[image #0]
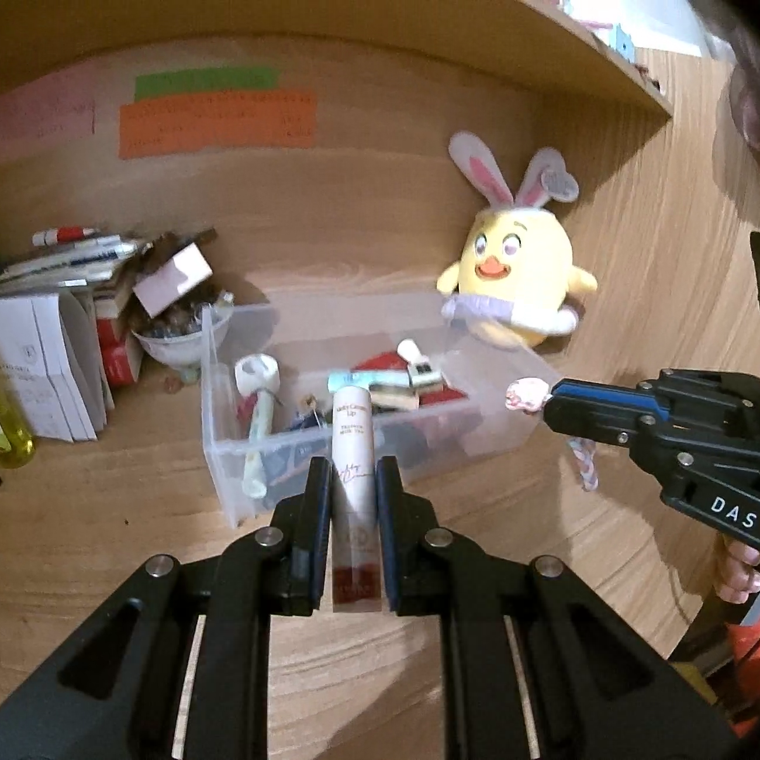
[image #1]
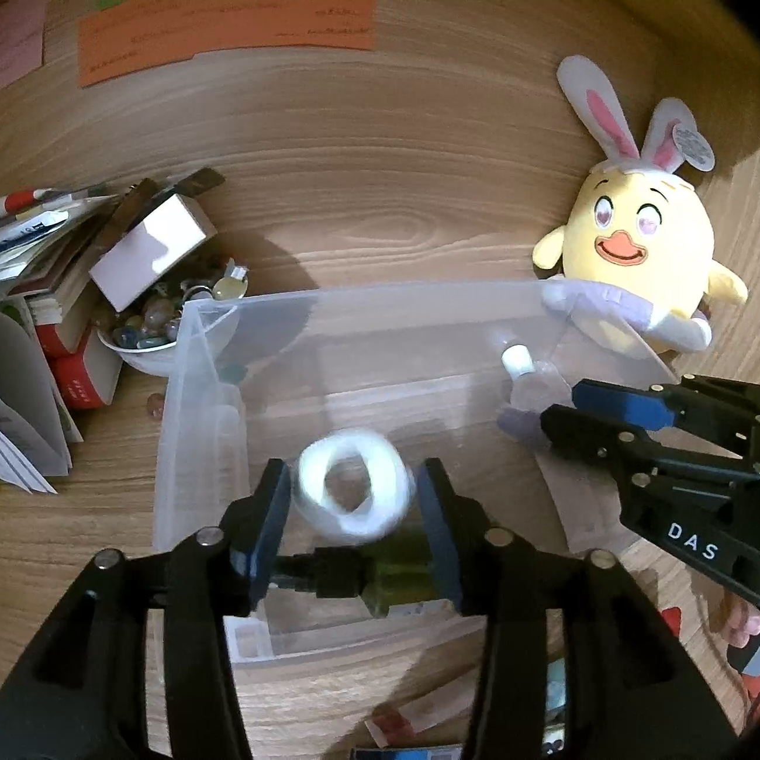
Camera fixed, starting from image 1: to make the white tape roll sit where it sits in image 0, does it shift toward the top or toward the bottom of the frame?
toward the top
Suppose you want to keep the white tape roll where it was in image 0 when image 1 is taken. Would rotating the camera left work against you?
yes
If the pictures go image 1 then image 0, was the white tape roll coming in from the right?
yes
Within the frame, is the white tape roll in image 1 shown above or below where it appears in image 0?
below
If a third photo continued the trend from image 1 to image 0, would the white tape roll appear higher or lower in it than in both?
higher
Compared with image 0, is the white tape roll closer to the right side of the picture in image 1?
yes
